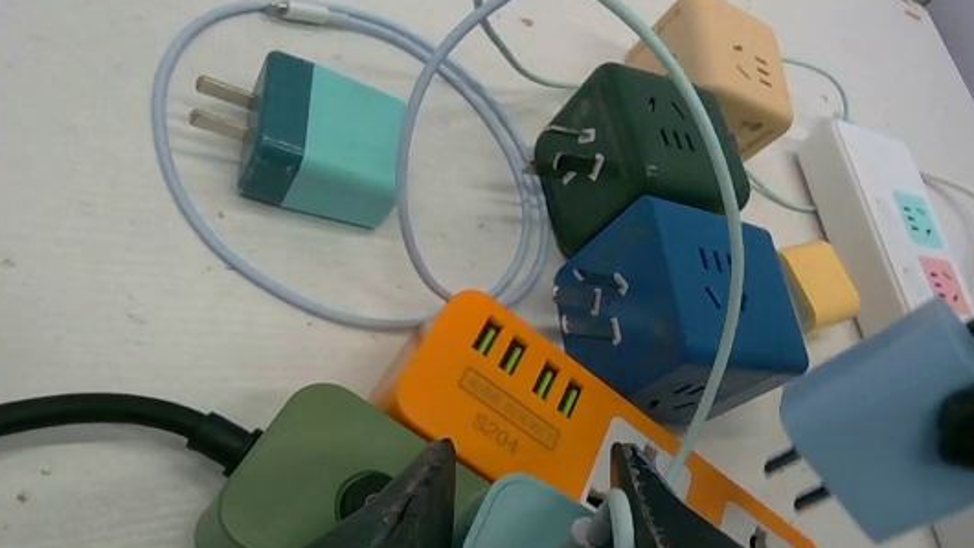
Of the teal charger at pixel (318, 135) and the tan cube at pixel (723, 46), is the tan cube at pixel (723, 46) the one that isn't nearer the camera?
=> Yes
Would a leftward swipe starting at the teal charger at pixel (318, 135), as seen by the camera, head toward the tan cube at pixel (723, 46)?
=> No
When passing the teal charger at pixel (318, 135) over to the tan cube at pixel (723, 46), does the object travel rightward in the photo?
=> Yes
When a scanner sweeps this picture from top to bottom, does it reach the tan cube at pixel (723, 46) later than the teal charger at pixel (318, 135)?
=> No
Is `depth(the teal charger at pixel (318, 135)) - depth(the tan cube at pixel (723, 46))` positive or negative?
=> Negative
